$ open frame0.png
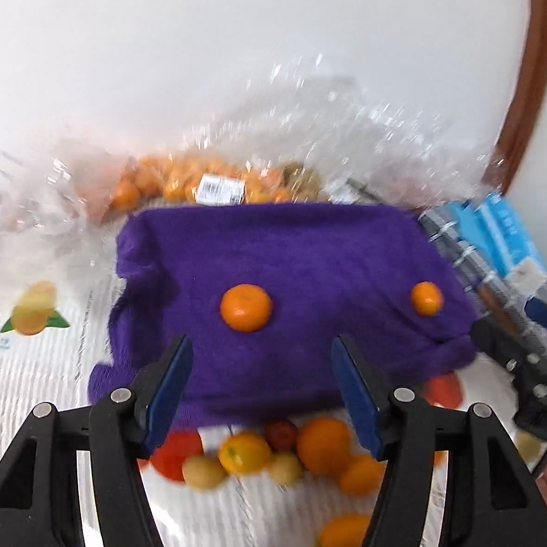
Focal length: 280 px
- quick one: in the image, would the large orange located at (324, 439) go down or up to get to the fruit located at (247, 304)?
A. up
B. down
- A
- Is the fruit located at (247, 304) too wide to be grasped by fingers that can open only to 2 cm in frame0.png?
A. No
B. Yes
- B
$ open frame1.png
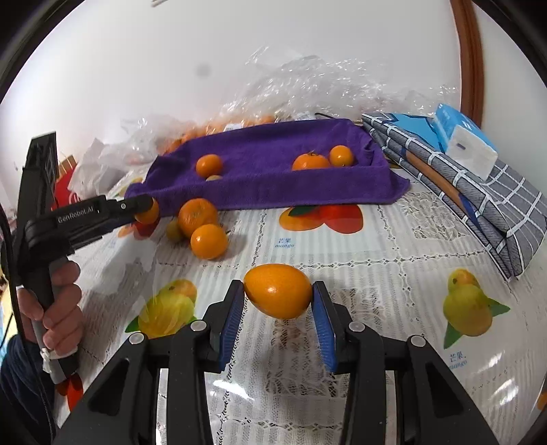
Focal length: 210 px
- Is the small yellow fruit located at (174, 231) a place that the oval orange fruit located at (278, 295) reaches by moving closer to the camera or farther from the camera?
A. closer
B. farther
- B
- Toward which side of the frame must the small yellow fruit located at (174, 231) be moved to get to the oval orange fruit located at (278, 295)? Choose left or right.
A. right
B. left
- A
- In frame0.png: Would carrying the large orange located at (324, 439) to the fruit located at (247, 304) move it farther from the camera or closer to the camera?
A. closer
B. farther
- B
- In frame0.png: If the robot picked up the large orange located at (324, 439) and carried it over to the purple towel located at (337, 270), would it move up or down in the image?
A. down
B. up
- B
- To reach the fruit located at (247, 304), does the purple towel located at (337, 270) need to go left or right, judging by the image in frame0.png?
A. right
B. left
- B
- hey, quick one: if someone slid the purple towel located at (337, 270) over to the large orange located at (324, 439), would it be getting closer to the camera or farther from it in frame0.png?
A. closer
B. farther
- A
